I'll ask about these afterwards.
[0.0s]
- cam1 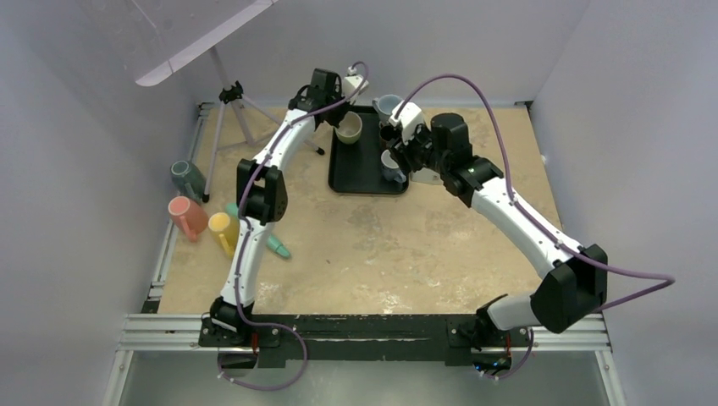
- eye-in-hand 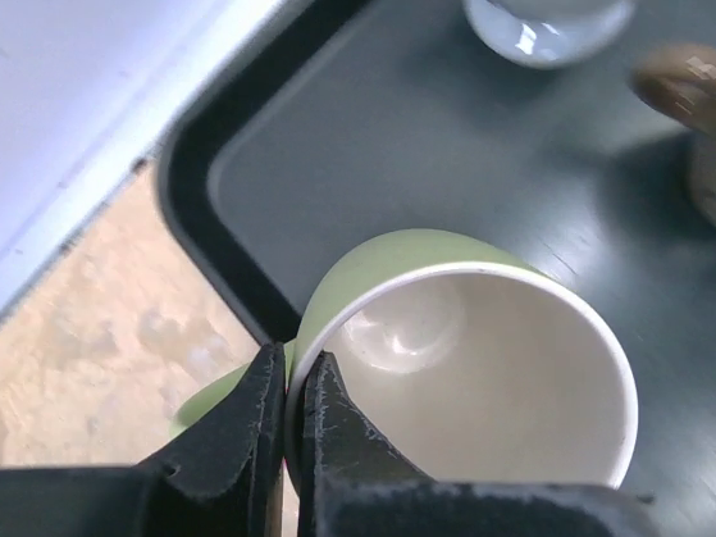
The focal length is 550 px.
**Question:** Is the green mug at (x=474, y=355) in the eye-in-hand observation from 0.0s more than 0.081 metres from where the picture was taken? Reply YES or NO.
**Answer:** YES.

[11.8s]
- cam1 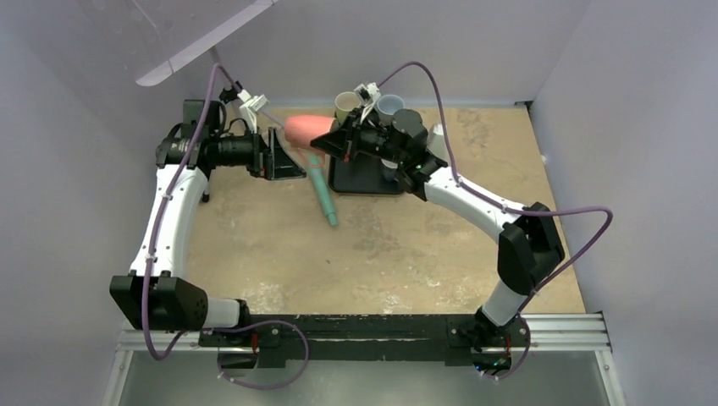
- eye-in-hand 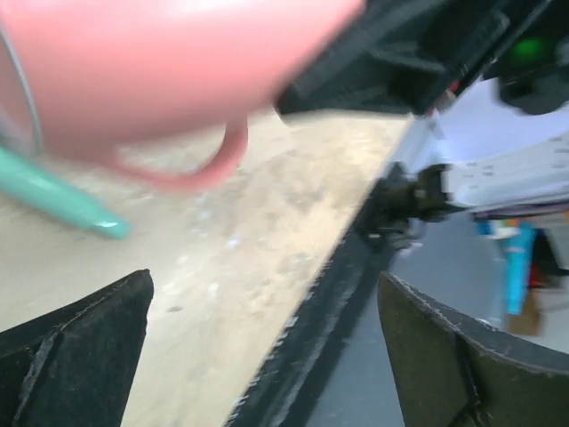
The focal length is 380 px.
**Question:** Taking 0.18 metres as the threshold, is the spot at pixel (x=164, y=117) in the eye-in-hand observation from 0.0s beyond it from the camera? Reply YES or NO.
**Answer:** YES.

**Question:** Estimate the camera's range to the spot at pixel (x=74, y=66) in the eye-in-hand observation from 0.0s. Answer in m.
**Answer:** Around 0.229 metres.

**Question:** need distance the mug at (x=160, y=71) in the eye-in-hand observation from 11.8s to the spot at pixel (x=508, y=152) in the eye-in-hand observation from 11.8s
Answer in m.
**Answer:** Just about 0.542 metres.

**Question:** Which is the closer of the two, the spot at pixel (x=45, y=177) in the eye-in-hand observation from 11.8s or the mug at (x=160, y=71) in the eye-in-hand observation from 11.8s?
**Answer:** Looks like the mug at (x=160, y=71) in the eye-in-hand observation from 11.8s.

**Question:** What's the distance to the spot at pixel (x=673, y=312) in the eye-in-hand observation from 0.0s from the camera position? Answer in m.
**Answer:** That's 0.214 metres.

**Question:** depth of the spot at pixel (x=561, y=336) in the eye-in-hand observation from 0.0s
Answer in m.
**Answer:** Close to 0.146 metres.

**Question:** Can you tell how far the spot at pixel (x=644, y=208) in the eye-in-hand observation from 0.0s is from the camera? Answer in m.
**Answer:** It's roughly 0.216 metres from the lens.

